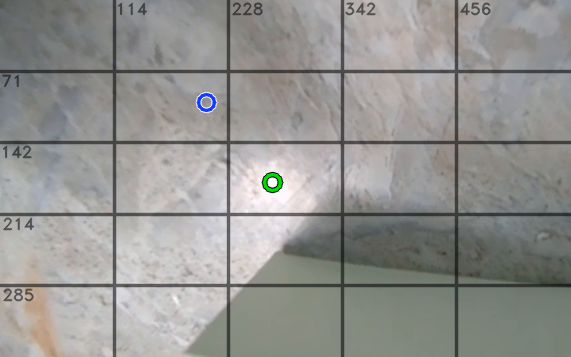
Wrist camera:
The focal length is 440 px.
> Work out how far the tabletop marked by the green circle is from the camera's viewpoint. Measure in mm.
97 mm
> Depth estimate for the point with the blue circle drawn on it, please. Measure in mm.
98 mm
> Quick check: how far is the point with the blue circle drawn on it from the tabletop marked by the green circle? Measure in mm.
20 mm
